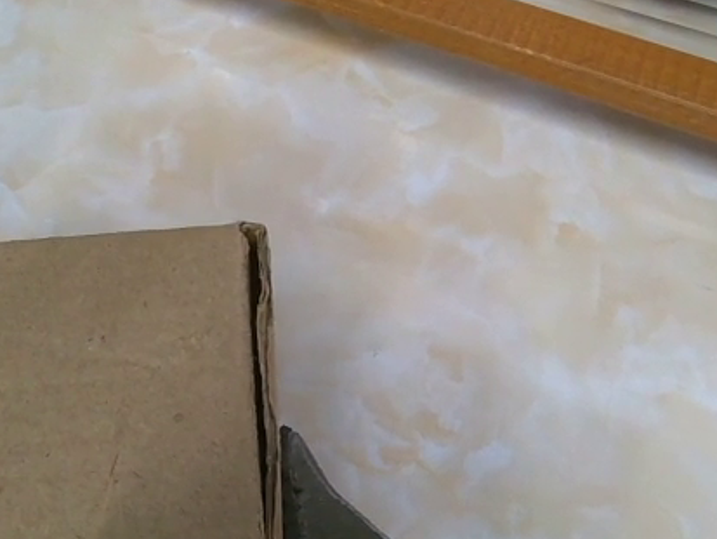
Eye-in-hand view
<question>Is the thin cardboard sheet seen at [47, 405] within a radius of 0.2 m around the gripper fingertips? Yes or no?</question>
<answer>Yes</answer>
